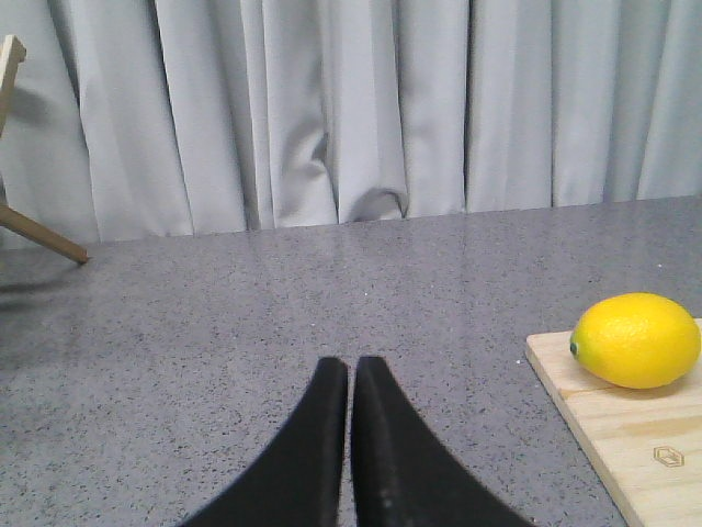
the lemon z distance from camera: 14.0 in
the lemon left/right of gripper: Right
